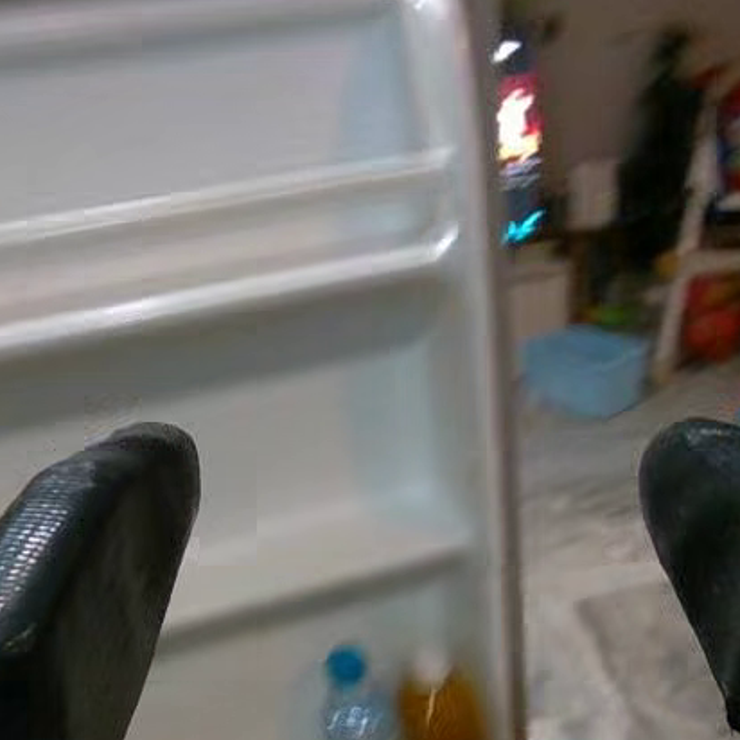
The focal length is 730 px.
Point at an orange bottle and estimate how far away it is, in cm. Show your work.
Position in the image: (440, 717)
Edge pixels: (399, 715), (476, 699)
Span in the image = √((476 - 399)² + (715 - 699)²) = 79 px
Actual span ≈ 6.3 cm
Depth = focal length · actual span / span in the image = 730 · 6.3 / 79 = 58.2 cm
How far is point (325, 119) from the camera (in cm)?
42.7
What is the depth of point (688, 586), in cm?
9.3
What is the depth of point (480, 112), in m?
0.40
